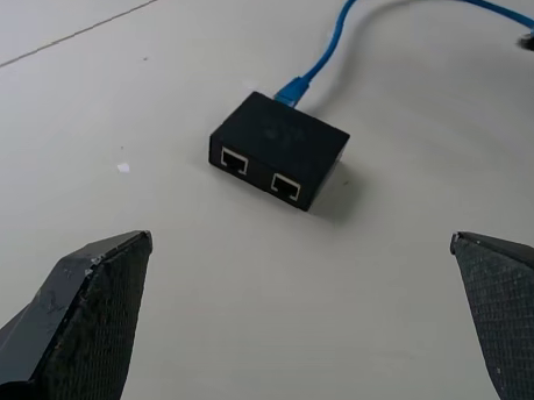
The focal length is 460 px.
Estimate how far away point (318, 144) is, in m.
0.219
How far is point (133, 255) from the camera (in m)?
0.089
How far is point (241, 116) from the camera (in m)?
0.222
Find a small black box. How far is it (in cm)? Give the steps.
Pixel: (275, 147)
Edges: (224, 122), (329, 174)
Span in the image = sqrt((329 - 224)^2 + (174 - 122)^2) = 117 px
Physical span: about 5.5 cm
Distance from the camera = focal length * physical span / span in the image = 460 * 5.5 / 117 = 21.6 cm
